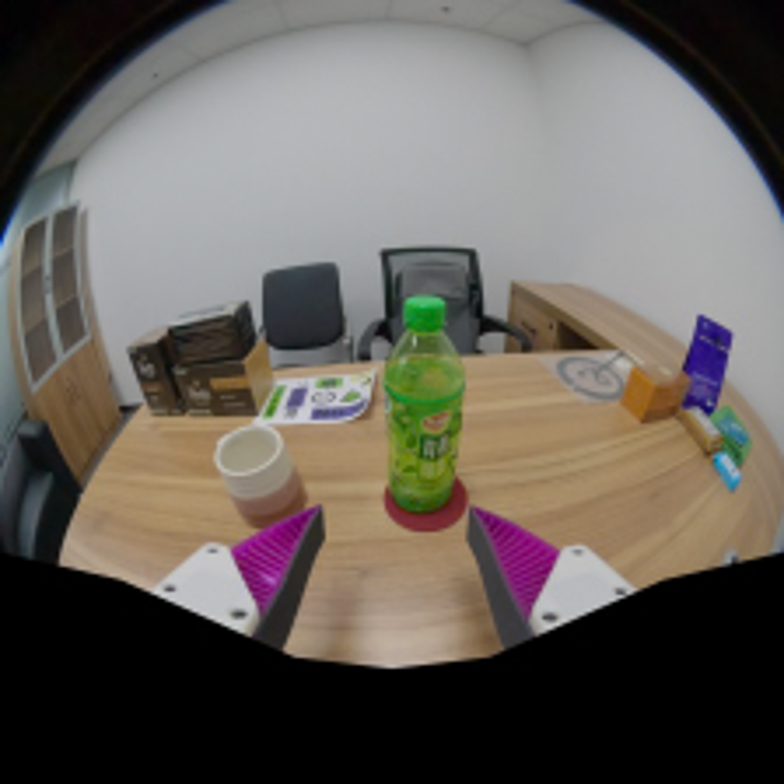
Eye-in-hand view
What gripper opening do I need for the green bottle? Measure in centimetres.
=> My estimate is 5.5 cm.
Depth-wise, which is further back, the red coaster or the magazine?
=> The magazine, it's more distant.
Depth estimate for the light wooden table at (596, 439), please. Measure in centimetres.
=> About 36.3 cm.
